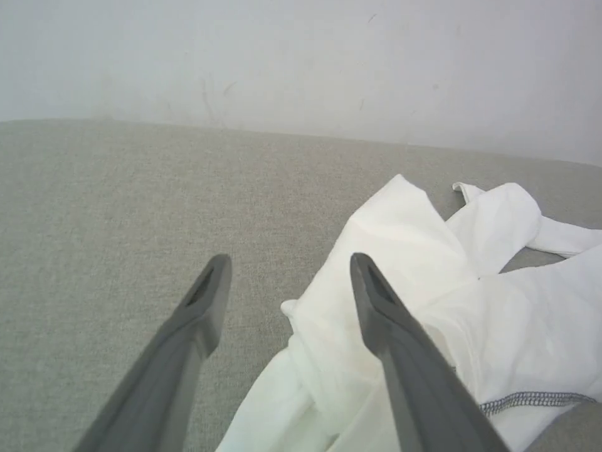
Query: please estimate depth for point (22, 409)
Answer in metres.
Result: 0.16
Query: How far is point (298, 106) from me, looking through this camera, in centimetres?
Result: 54
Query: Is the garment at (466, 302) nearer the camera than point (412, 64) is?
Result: yes
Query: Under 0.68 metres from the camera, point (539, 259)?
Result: yes
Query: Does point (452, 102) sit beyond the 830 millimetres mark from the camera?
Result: no
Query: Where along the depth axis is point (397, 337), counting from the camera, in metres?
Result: 0.07
